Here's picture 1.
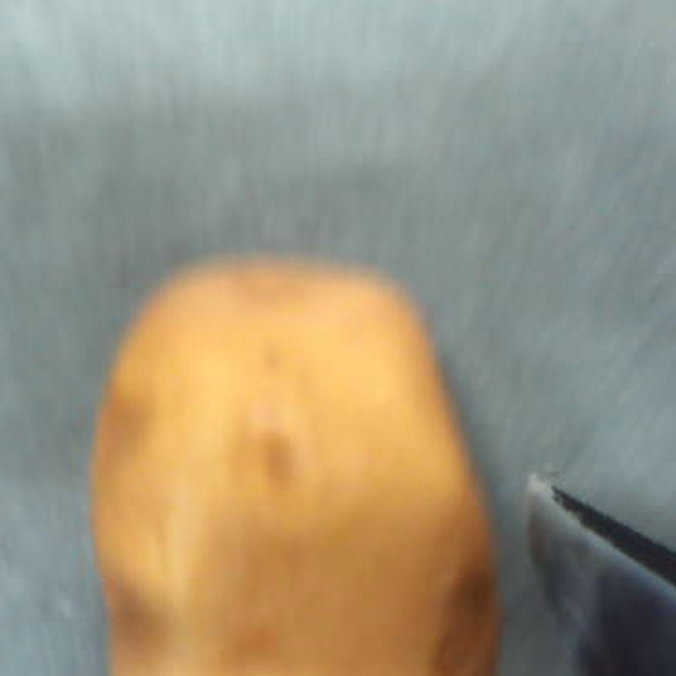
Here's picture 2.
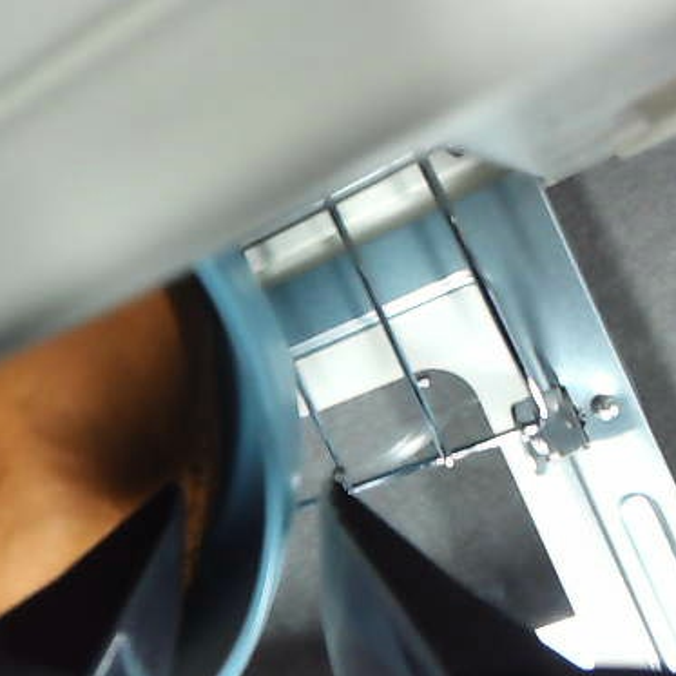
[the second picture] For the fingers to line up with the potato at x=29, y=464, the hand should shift 0.036m left.
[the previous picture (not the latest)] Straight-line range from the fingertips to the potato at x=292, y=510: 0.025m.
